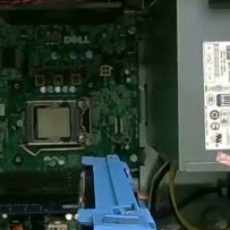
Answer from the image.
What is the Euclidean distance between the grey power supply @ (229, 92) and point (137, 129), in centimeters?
15.4 centimeters

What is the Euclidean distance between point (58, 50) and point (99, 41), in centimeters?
4.3 centimeters

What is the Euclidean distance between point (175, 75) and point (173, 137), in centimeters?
4.8 centimeters

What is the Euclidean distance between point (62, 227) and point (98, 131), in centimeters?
10.0 centimeters

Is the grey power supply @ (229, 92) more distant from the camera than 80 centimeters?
no

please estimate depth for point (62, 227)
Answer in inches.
17.5 inches

